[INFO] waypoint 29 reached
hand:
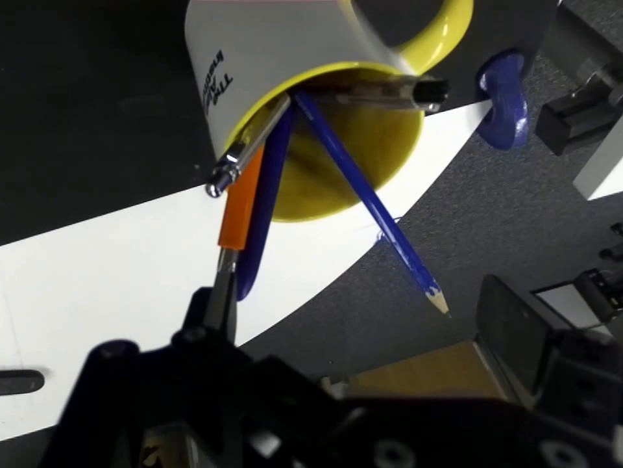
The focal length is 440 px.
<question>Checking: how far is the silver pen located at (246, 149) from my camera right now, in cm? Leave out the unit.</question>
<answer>14.9</answer>
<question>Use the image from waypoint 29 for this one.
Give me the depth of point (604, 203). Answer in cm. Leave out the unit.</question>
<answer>237.8</answer>
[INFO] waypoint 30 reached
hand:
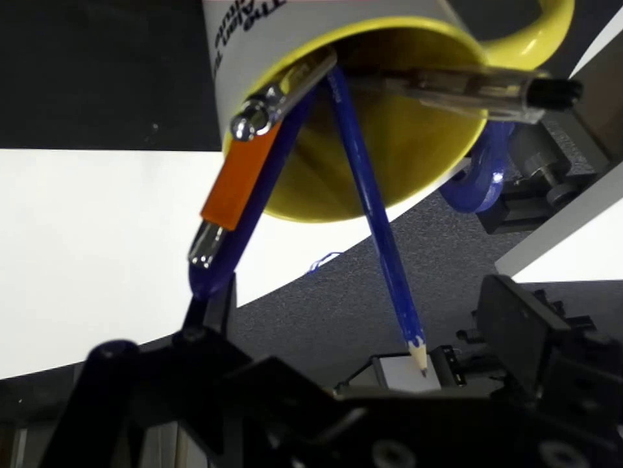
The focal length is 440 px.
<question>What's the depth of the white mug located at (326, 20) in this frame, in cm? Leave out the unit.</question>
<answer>10.7</answer>
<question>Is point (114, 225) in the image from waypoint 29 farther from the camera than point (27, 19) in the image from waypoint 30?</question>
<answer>Yes.</answer>
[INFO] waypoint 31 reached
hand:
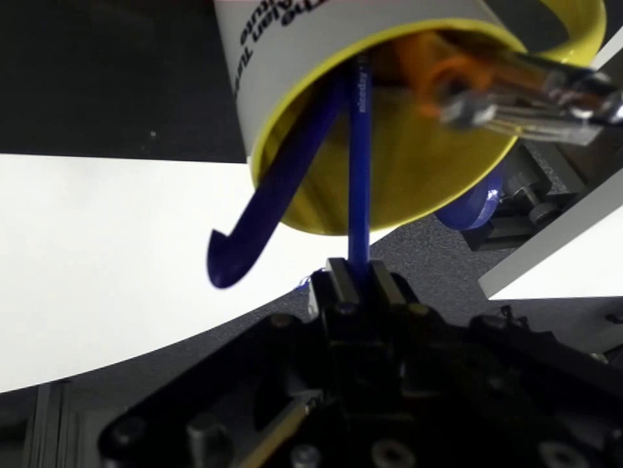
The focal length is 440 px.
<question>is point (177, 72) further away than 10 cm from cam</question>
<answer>Yes.</answer>
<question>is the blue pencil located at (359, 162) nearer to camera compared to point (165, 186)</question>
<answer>Yes.</answer>
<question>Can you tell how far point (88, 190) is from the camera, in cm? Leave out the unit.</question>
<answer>24.4</answer>
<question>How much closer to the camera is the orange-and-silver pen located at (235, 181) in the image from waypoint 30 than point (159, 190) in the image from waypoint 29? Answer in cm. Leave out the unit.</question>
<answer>16.9</answer>
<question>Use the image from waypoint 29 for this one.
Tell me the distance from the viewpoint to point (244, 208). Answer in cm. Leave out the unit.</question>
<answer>17.4</answer>
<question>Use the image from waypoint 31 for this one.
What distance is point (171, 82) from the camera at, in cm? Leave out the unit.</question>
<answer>20.1</answer>
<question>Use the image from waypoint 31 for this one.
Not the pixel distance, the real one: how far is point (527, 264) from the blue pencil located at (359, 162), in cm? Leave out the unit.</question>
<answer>34.9</answer>
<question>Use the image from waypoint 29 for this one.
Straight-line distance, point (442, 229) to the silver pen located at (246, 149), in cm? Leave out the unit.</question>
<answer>202.1</answer>
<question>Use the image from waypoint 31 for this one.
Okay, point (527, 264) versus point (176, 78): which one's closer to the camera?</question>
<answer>point (176, 78)</answer>
